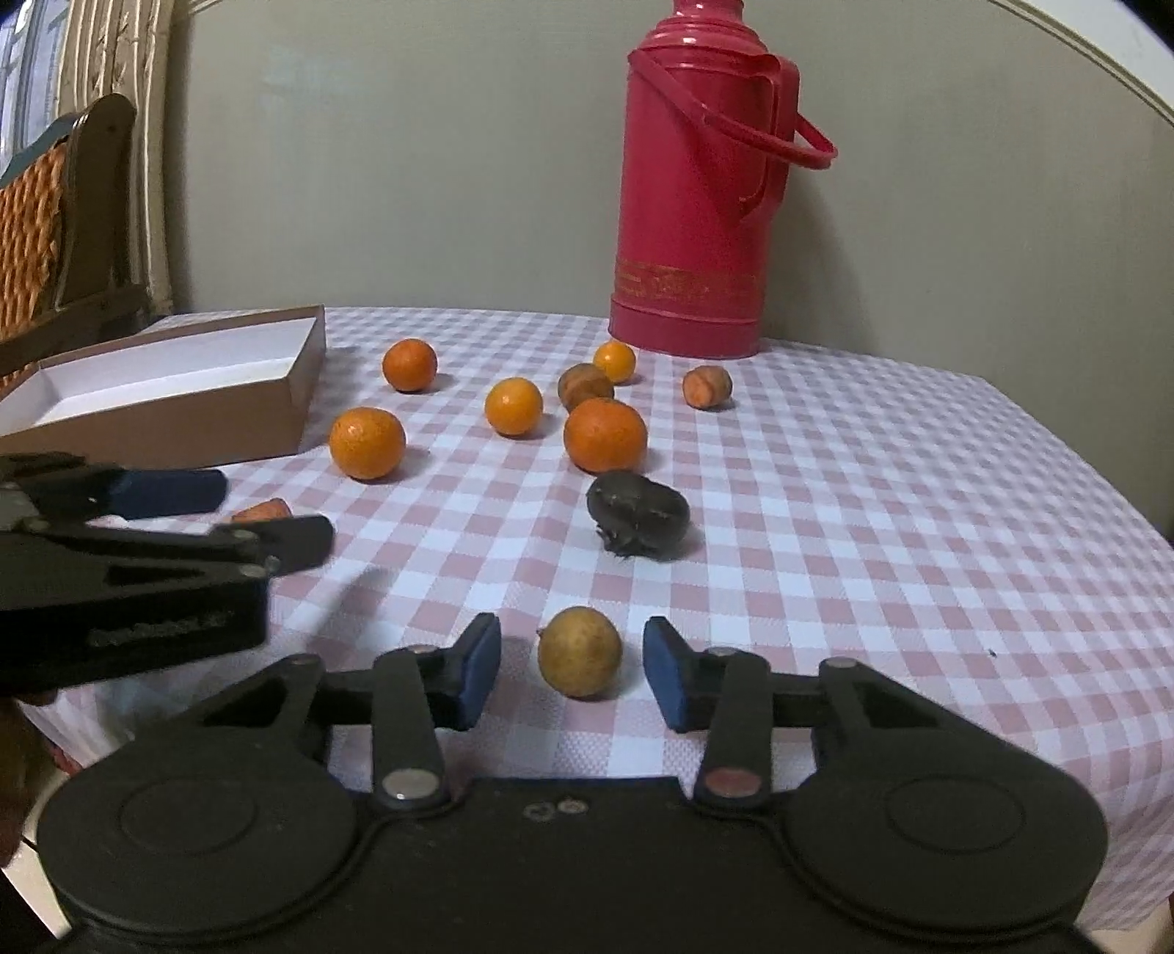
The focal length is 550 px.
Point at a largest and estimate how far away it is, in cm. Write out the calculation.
Position in the image: (604, 435)
Edges: (563, 435), (648, 435)
Size in pixels = 648 − 563 = 85 px
True size ≈ 4.3 cm
Depth = focal length × true size ÷ size in pixels = 550 × 4.3 ÷ 85 = 27.8 cm
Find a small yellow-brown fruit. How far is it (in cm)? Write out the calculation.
Position in the image: (580, 652)
Edges: (538, 644), (621, 661)
Size in pixels = √((621 − 538)² + (661 − 644)²) = 85 px
True size ≈ 2.4 cm
Depth = focal length × true size ÷ size in pixels = 550 × 2.4 ÷ 85 = 15.5 cm
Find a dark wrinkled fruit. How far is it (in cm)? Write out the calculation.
Position in the image: (637, 516)
Edges: (585, 498), (685, 536)
Size in pixels = √((685 − 585)² + (536 − 498)²) = 107 px
True size ≈ 4.2 cm
Depth = focal length × true size ÷ size in pixels = 550 × 4.2 ÷ 107 = 21.6 cm
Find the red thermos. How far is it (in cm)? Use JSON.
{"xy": [698, 184], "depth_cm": 40.0}
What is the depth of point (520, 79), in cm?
49.0
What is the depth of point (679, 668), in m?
0.103
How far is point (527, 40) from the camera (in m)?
0.463
